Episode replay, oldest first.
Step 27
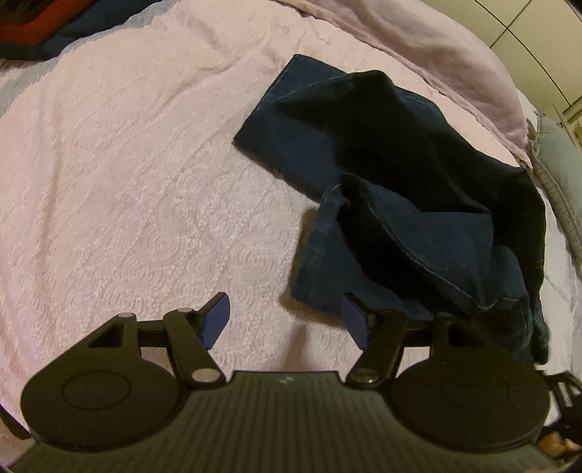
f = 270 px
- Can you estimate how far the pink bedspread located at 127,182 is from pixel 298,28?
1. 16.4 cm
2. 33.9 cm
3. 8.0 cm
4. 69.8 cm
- 2.
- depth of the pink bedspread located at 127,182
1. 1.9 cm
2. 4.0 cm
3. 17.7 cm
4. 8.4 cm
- 3.
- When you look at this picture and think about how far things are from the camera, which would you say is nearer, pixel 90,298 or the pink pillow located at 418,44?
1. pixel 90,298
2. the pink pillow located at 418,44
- 1.
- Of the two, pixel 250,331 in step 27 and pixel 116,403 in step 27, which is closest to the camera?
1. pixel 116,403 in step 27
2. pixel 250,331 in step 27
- 1.
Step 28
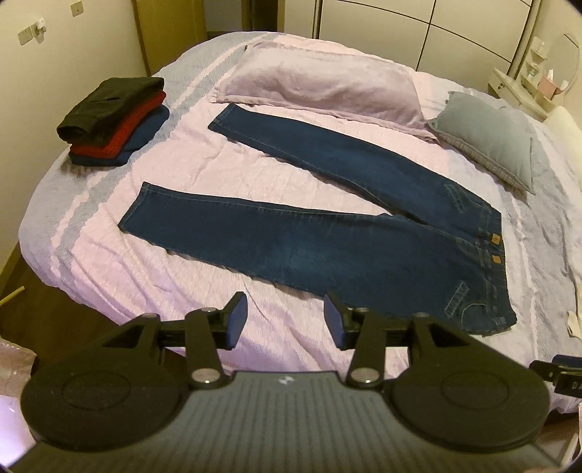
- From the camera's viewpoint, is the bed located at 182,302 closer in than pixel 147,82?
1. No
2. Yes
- 2.
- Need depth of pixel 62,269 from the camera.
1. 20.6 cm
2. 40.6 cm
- 2.
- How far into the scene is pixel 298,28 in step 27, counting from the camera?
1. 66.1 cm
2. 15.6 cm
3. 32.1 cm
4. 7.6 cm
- 3.
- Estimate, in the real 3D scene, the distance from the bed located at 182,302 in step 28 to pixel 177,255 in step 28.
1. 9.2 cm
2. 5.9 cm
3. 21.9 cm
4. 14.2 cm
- 1.
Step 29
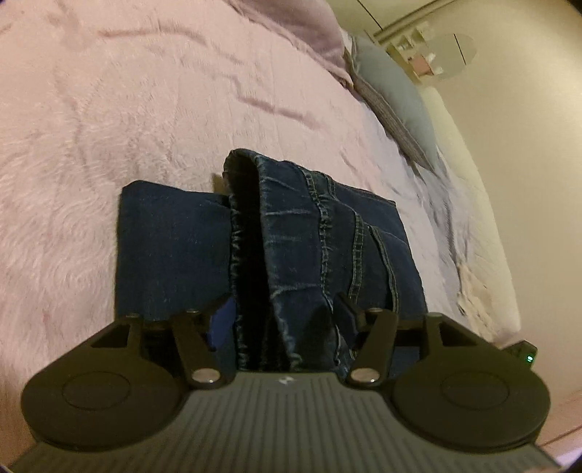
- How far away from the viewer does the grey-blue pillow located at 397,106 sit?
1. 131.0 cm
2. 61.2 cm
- 2.
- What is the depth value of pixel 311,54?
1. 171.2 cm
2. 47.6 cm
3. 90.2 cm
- 2.
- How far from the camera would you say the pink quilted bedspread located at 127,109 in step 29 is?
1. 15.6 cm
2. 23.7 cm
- 1.
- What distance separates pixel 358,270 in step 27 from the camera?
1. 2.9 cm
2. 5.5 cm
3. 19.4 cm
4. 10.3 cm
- 3.
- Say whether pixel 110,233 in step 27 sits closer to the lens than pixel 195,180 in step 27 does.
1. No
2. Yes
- 2.
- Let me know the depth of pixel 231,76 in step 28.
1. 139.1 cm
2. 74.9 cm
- 2.
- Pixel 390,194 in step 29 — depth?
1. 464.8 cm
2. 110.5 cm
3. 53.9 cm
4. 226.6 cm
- 3.
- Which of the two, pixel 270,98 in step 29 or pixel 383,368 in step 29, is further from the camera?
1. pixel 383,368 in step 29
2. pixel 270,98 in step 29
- 2.
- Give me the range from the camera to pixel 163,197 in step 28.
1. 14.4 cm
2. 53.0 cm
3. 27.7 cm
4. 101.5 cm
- 2.
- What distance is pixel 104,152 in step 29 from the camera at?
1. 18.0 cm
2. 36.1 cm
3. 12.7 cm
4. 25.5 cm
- 3.
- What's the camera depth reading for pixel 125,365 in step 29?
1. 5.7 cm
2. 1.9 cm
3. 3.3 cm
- 1.
